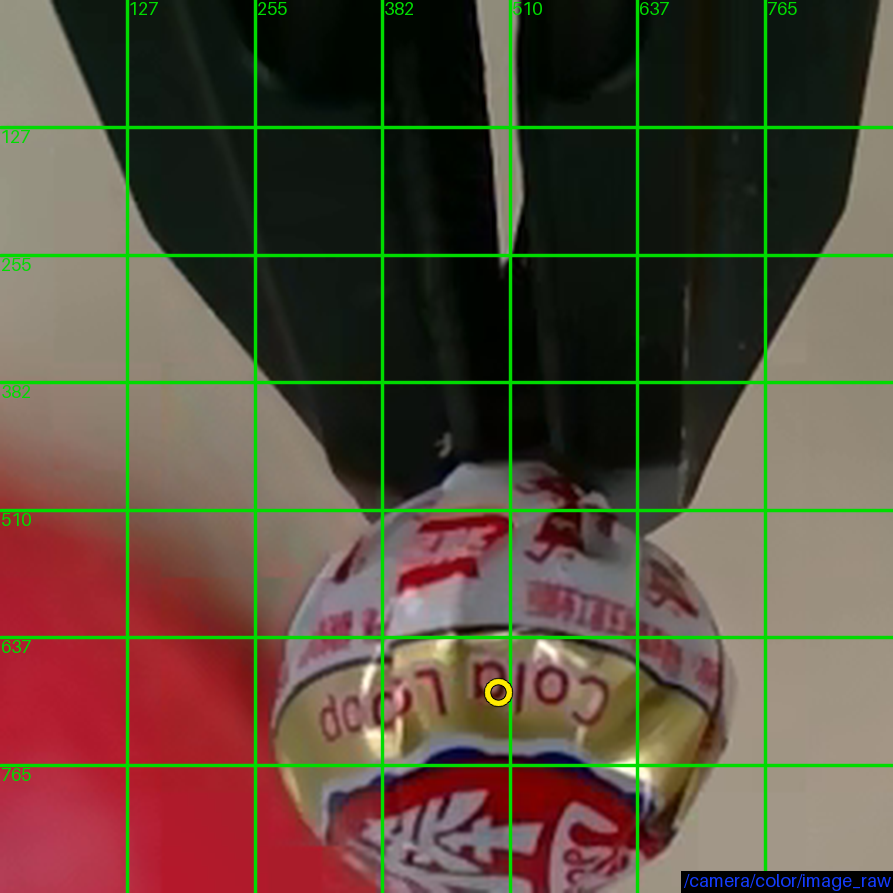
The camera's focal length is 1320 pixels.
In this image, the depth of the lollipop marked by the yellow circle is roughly 7.0 cm.
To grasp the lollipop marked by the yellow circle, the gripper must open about 2.6 cm.
